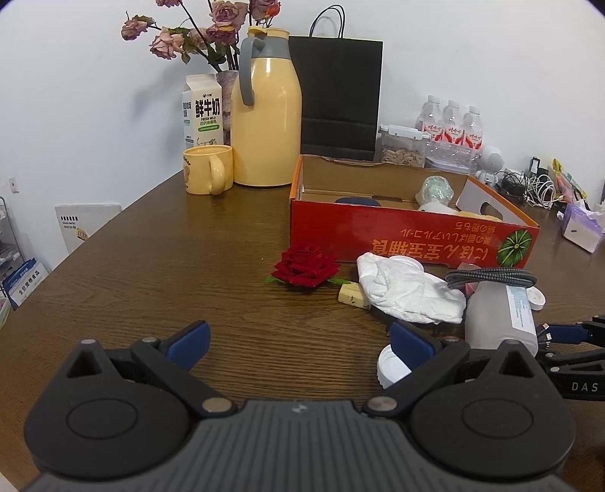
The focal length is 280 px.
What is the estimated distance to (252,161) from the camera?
0.502 metres

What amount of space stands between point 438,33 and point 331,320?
0.786m

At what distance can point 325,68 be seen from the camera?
53.2cm

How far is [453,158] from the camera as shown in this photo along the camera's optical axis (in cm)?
64.7

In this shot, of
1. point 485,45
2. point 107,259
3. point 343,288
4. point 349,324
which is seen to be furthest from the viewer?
point 485,45

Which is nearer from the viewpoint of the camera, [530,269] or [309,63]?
[530,269]

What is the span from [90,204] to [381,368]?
3.709ft

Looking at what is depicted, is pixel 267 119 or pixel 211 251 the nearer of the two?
pixel 211 251

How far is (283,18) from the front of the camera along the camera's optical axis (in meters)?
0.545

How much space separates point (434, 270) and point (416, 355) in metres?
0.224

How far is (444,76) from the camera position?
584 millimetres

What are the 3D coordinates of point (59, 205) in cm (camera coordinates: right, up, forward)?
(-102.9, 20.0, 86.4)

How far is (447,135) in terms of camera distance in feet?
2.048

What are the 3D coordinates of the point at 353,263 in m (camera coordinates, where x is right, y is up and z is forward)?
(0.058, -0.012, 0.311)

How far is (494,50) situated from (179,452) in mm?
969

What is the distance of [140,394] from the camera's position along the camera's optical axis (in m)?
0.057

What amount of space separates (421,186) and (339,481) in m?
0.523

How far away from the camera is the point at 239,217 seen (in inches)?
16.05

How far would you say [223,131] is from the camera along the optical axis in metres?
0.590

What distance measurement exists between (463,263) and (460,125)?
576mm

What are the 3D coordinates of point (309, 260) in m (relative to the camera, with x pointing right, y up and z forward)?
(0.008, -0.007, 0.260)

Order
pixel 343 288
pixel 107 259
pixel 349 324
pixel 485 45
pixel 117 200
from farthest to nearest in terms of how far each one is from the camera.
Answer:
pixel 117 200 → pixel 485 45 → pixel 107 259 → pixel 343 288 → pixel 349 324

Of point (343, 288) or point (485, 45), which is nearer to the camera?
point (343, 288)
